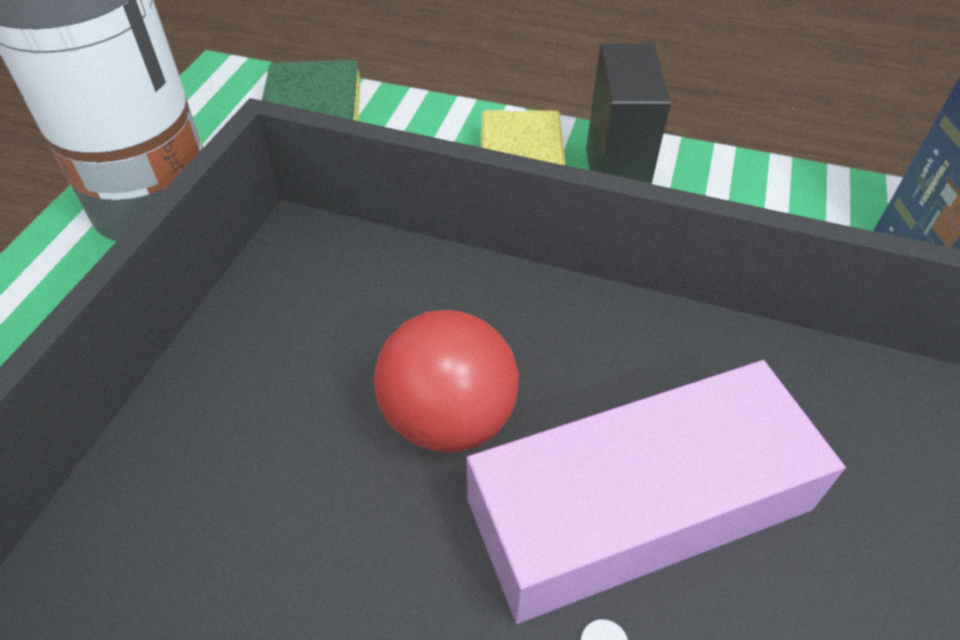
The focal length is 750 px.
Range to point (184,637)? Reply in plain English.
Looks like 13.4 inches.
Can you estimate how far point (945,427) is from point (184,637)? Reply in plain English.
16.0 inches
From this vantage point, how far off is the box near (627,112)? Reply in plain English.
18.4 inches.
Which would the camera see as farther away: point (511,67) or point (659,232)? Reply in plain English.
The more distant is point (511,67).
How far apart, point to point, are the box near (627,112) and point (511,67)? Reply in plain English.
Best guess: 64.2 inches.
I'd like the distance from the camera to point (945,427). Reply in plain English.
About 16.2 inches from the camera.
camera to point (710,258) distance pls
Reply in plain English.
It's about 17.4 inches away.
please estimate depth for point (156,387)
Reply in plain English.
Roughly 16.8 inches.
